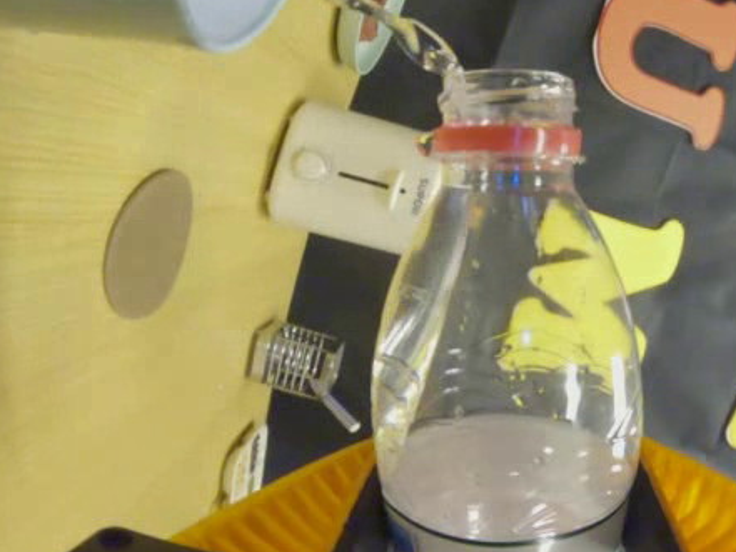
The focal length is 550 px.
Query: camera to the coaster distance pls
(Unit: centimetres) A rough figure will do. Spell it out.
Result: Thirty-one centimetres.
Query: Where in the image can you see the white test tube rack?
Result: Not in frame.
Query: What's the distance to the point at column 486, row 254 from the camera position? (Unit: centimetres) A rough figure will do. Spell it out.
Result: Ten centimetres.
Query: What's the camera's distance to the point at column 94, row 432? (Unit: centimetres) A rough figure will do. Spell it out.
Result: Twenty-nine centimetres.
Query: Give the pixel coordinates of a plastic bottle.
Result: column 506, row 394
